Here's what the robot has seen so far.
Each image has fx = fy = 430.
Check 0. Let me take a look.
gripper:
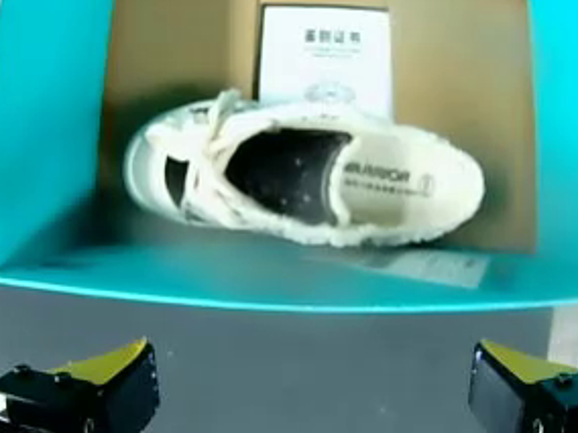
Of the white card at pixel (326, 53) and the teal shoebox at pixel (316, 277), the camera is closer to the teal shoebox.
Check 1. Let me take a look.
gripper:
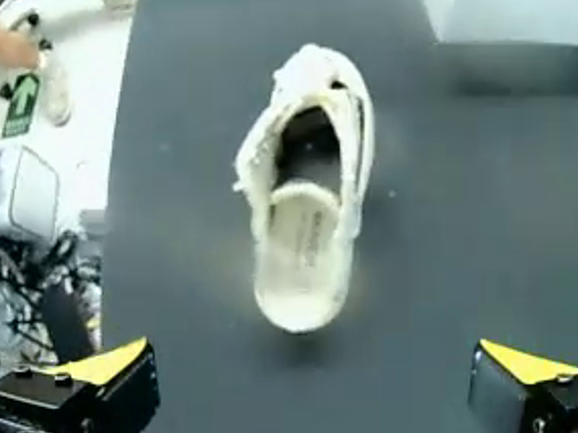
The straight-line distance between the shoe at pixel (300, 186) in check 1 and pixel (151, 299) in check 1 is 17.5 centimetres.
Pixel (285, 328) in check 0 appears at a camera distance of 35.4 centimetres.
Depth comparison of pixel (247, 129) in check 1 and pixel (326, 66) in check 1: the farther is pixel (247, 129) in check 1.
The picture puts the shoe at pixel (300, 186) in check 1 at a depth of 33.4 centimetres.
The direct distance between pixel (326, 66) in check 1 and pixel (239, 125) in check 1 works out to 11.5 centimetres.
